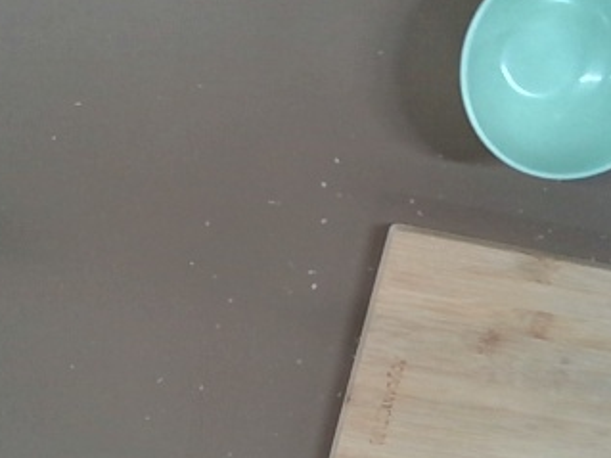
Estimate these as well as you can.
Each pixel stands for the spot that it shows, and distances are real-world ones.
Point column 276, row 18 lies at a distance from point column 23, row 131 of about 170 mm.
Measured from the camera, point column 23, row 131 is 458 mm away.
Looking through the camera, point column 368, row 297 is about 492 mm away.
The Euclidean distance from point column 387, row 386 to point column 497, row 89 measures 203 mm.
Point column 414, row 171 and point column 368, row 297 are 89 mm apart.
